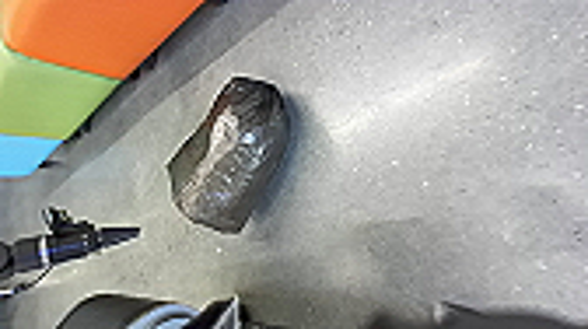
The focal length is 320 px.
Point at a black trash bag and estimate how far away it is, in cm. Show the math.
Position in the image: (222, 166)
Edges: (190, 218), (275, 90)
Apparent size = sqrt((275 - 190)^2 + (218 - 90)^2) = 154 px
Physical size ≈ 34.7 cm
Depth = focal length * physical size / apparent size = 320 * 34.7 / 154 = 72.1 cm
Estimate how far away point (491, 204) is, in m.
0.554
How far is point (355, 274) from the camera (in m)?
0.694
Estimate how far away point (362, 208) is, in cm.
69.5
